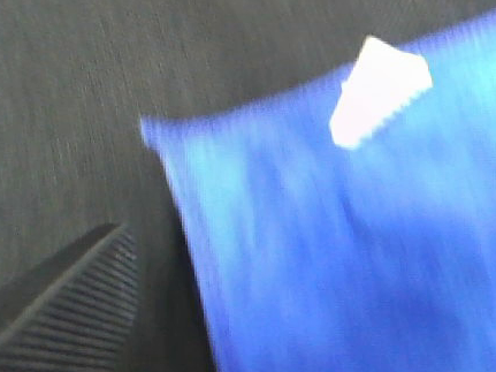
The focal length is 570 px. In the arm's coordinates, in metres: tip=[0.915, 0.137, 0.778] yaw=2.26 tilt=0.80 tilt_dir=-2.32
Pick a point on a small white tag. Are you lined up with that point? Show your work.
Small white tag: pixel (378, 91)
Spot straight below the gripper: (348, 293)
Error right in the picture: about 0.010 m
Error up in the picture: about 0.063 m
Picture right, in the arm's axes = (cos(yaw), sin(yaw)) = (cos(2.26), sin(2.26)) = (-0.636, 0.772)
Picture up, in the arm's axes = (-sin(yaw), cos(yaw)) = (-0.772, -0.636)
Move = error right * picture right + error up * picture up = 0.010 * (-0.636, 0.772) + 0.063 * (-0.772, -0.636) = (-0.055, -0.032) m
Target = tip + move = (0.915, 0.137) + (-0.055, -0.032) = (0.860, 0.105) m
Length of the move = sqrt((-0.055)^2 + (-0.032)^2) = 0.064 m
Lined up (within 0.02 m)? 0.064 >= 0.02, so no
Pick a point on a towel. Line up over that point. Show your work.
Towel: pixel (346, 248)
Spot straight below the gripper: (348, 293)
Error right in the picture: about -0.001 m
Error up in the picture: about 0.013 m
Picture right, in the arm's axes = (cos(yaw), sin(yaw)) = (cos(2.26), sin(2.26)) = (-0.636, 0.772)
Picture up, in the arm's axes = (-sin(yaw), cos(yaw)) = (-0.772, -0.636)
Move = error right * picture right + error up * picture up = -0.001 * (-0.636, 0.772) + 0.013 * (-0.772, -0.636) = (-0.009, -0.009) m
Target = tip + move = (0.915, 0.137) + (-0.009, -0.009) = (0.906, 0.128) m
Length of the move = sqrt((-0.009)^2 + (-0.009)^2) = 0.013 m
Lined up before moving (within 0.02 m)? 0.013 < 0.02, so yes
